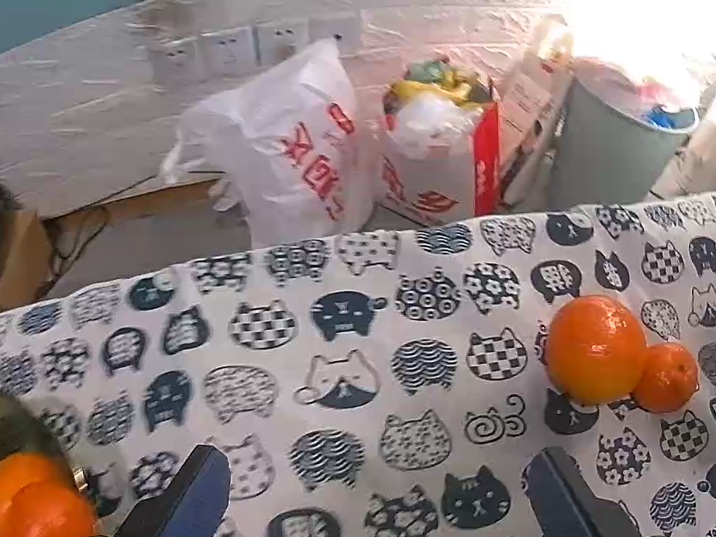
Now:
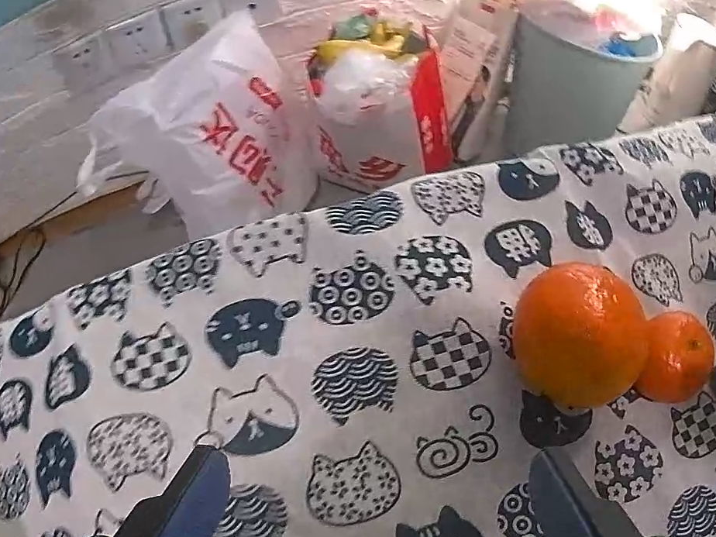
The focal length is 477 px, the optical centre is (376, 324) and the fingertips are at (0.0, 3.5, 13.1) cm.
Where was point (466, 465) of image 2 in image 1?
[501, 437]
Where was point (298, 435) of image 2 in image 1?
[377, 398]
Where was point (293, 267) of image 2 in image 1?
[384, 272]
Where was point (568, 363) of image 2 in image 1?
[584, 372]
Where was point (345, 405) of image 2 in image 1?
[415, 381]
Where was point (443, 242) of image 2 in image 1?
[500, 269]
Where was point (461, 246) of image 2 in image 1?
[513, 274]
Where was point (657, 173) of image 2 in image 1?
[671, 235]
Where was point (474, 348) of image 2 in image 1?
[515, 352]
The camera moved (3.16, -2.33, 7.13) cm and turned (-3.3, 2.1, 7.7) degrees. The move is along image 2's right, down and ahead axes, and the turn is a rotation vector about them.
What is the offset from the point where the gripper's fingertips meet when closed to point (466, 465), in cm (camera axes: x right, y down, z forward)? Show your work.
Same point in image 1: (501, 437)
Lens distortion: small
Without the rotation = (501, 437) rotated by (3.3, -2.1, -7.7) degrees = (493, 391)
Parallax in y = 391 - 465 = -74 px
Pixels from centre = 391 - 324 = 67 px
Depth = (focal length * move down - pixels from centre * move ahead) / parallax = (477 * (-2.33) - 67 * 7.13) / (-74) = (-1111.41 - 477.71) / (-74) = -1589.12 / (-74) = 21.5 cm
Right of the camera ~ 4.2 cm
Down from the camera ~ 6.6 cm
From the fingertips = (right, down, depth) - fingertips = (4.2, 6.6, 21.5) - (0.0, 3.5, 13.1) = (4.2, 3.1, 8.4) cm
Would closing now pinch that exact spot? no
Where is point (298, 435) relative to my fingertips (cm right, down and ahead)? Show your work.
Same point in image 1: (377, 398)
Lens distortion: small
Without the rotation = (377, 398) rotated by (3.3, -2.1, -7.7) degrees = (368, 371)
Parallax in x = 368 - 298 = 70 px
Pixels from centre = 368 - 376 = -8 px
Depth = (focal length * move right - pixels from centre * move ahead) / parallax = (477 * 3.16 - (-8) * 7.13) / 70 = (1507.32 - (-57.04)) / 70 = 1564.36 / 70 = 22.3 cm
Right of the camera ~ -3.8 cm
Down from the camera ~ 5.4 cm
From the fingertips = (right, down, depth) - fingertips = (-3.8, 5.4, 22.3) - (0.0, 3.5, 13.1) = (-3.8, 1.9, 9.2) cm
Would closing now pinch that exact spot? no
